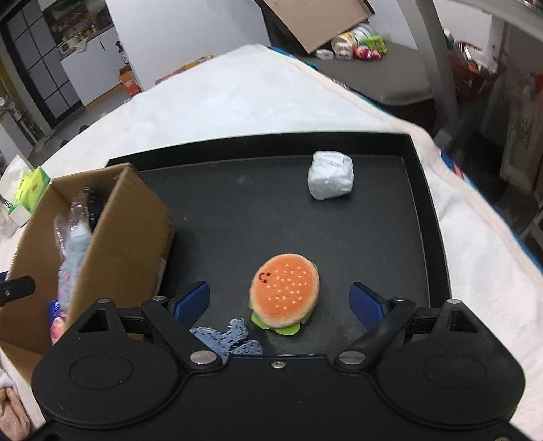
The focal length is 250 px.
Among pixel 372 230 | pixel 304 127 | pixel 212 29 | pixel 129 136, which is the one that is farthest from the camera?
pixel 212 29

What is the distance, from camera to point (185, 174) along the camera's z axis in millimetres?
308

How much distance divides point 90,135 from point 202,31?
1.126 metres

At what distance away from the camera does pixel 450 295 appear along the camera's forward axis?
149 mm

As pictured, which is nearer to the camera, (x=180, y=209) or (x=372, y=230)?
(x=372, y=230)

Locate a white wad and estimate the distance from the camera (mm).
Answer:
(330, 175), 233 mm

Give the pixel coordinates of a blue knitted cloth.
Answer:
(231, 341)

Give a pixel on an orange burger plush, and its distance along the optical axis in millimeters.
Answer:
(284, 292), 172 millimeters

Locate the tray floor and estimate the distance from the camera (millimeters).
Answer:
(238,210), 261 millimeters

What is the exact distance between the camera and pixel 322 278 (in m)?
0.208

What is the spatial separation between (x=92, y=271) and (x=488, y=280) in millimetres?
327

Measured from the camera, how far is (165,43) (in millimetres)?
1103

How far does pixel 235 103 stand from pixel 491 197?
0.633m

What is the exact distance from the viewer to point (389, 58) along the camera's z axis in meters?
0.533

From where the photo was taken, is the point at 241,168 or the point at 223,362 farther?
the point at 241,168

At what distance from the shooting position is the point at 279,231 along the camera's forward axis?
0.787ft

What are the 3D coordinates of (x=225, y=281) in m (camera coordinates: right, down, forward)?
(-0.047, 0.052, 0.221)

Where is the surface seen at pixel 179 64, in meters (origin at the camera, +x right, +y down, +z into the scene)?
(-0.606, -0.975, 1.240)

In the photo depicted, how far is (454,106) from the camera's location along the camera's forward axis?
404mm

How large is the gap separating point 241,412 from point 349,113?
361mm

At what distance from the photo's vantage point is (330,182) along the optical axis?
0.234m
